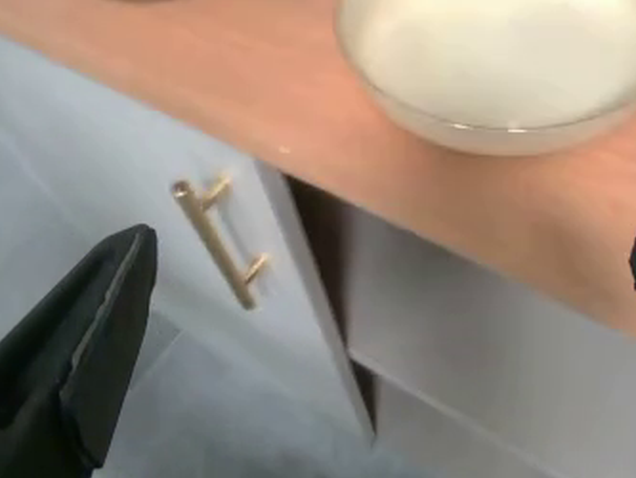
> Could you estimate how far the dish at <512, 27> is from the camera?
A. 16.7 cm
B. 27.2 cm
B
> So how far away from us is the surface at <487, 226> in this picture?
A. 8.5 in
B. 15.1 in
A
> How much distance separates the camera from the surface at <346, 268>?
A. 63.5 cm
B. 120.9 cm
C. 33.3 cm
A
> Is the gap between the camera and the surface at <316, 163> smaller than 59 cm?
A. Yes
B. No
A
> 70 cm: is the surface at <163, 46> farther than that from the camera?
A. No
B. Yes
A
